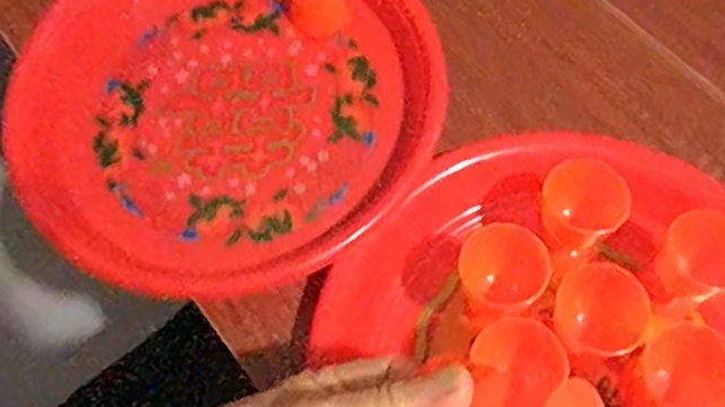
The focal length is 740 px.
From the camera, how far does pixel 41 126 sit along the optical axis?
44.8 cm

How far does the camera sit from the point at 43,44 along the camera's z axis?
462mm

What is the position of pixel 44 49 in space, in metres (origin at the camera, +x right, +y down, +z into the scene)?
(-0.202, -0.098, 0.461)

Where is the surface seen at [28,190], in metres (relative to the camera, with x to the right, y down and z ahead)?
(-0.190, -0.009, 0.421)

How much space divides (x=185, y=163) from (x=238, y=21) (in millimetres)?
107

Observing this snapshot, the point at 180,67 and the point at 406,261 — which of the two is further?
the point at 180,67

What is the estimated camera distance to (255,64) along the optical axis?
0.47 m

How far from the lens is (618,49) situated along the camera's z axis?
51.0 centimetres

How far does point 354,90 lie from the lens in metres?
0.46

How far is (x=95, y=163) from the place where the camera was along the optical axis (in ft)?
1.46

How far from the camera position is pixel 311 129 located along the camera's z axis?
0.45 metres

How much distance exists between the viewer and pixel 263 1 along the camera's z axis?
488 millimetres

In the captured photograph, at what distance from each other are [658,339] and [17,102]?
0.39 metres

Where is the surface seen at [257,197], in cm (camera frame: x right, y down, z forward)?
(-6.2, -0.5, 43.5)

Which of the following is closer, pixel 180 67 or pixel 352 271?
pixel 352 271

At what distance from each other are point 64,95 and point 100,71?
27 mm

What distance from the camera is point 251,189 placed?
43.8 centimetres

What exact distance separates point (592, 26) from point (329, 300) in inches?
11.14

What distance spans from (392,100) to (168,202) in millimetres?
149

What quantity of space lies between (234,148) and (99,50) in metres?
0.12
